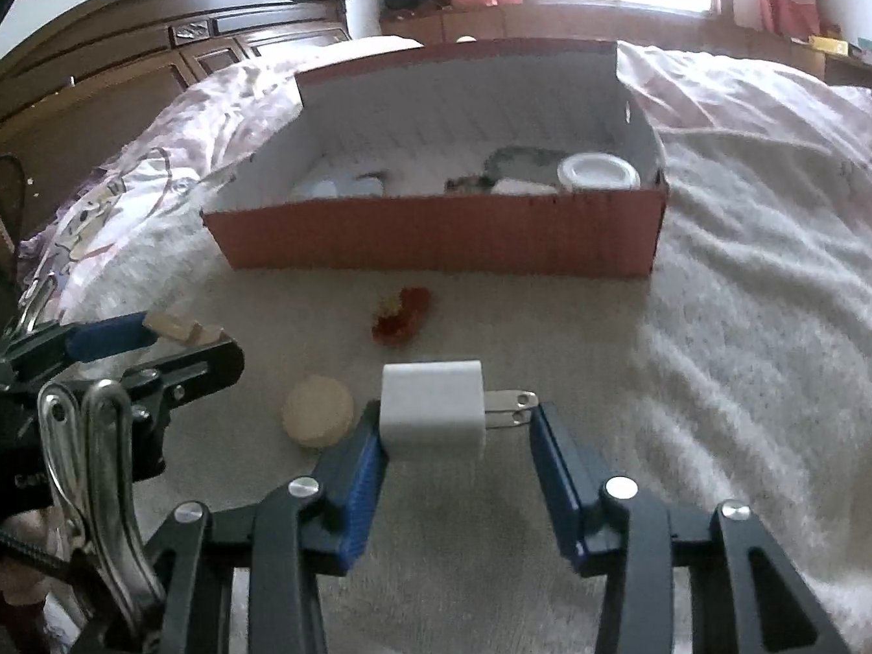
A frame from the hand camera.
toward the red cardboard box at pixel x=434, y=235, the camera-relative depth direction for the white charger plug: farther
toward the white charger plug, the camera-relative depth direction for the round wooden disc: closer
The answer for where the red cardboard box at pixel x=434, y=235 is vertically in the image relative to the round wooden disc is up.
For the white charger plug versus the red cardboard box at pixel x=434, y=235 in the camera frame, the vertical direction is down.
toward the small red toy, the camera-relative depth direction for the white charger plug: farther
